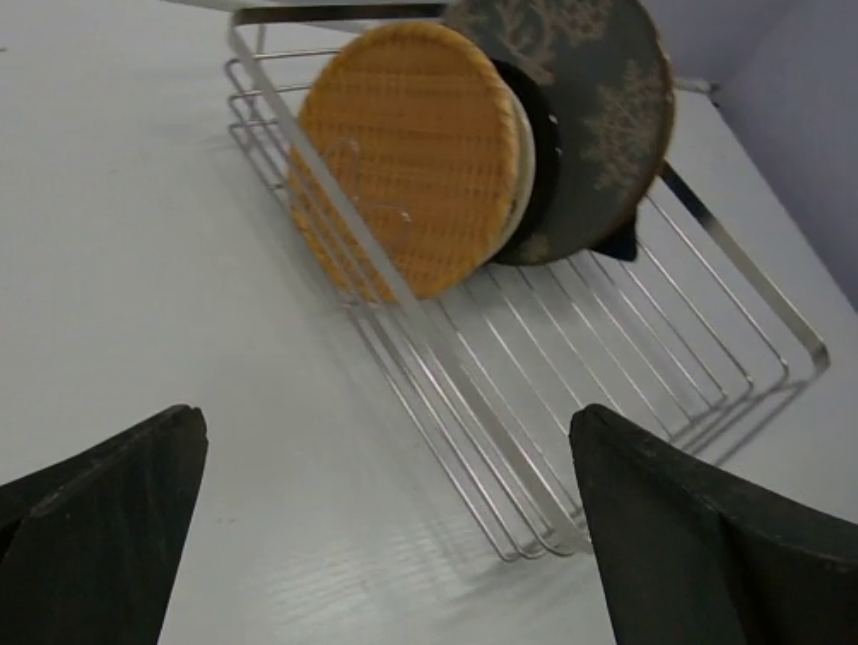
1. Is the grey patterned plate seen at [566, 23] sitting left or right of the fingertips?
The grey patterned plate seen at [566, 23] is positioned to the gripper's right.
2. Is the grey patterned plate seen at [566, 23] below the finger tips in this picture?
No.
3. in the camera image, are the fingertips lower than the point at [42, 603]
No.
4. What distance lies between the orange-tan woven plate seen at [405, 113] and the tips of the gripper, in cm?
The orange-tan woven plate seen at [405, 113] is located 31.6 centimetres from the end effector's fingertips.
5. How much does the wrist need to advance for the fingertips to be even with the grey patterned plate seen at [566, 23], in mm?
Ignoring sideways offset, the grey patterned plate seen at [566, 23] is ahead of the fingertips along the gripper's pointing direction by 376 millimetres.
